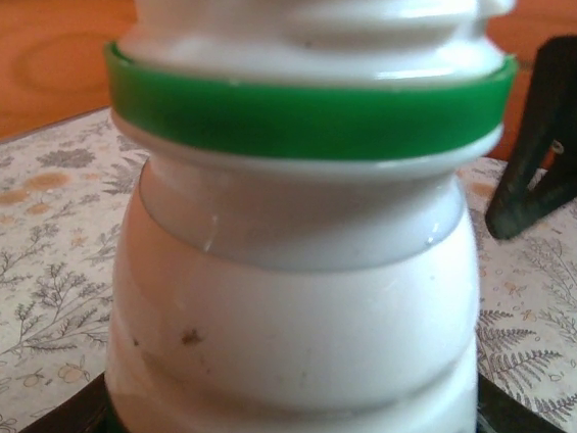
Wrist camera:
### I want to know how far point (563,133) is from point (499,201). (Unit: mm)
Best guess: 46 millimetres.

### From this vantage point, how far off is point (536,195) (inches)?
Its depth is about 6 inches.

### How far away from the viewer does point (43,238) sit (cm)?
Maybe 32 centimetres.

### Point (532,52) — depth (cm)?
Close to 54 centimetres.

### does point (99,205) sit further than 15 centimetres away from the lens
Yes.

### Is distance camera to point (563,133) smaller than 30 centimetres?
Yes.

